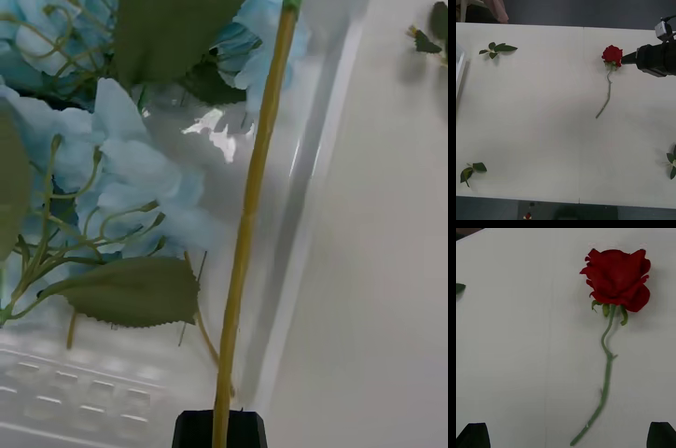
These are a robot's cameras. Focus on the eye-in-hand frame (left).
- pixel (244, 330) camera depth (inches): 11.0
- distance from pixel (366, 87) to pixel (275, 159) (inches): 4.7
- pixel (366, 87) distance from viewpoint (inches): 13.4
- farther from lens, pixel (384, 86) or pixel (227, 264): pixel (384, 86)
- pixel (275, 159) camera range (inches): 12.0
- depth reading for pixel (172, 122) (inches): 11.5
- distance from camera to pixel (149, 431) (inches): 10.4
